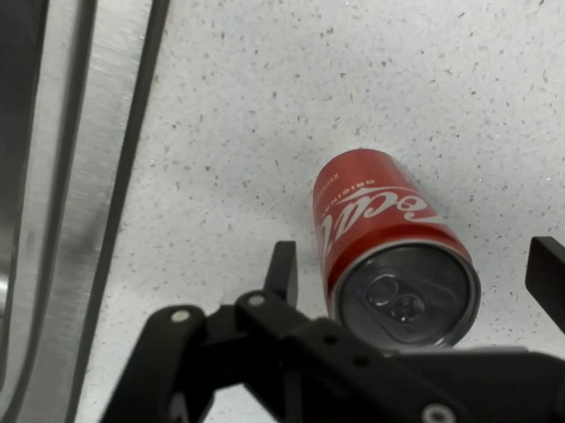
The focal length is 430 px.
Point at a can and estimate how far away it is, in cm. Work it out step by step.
Pixel: (395, 247)
Opposite edges: (321, 258), (459, 240)
Size in the image = √((459 − 321)² + (258 − 240)²) = 139 px
Physical size ≈ 5.2 cm
Distance = focal length × physical size ÷ size in the image = 430 × 5.2 ÷ 139 = 16.1 cm
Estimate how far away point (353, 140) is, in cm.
23.5
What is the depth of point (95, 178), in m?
0.217
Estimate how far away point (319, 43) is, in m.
0.213
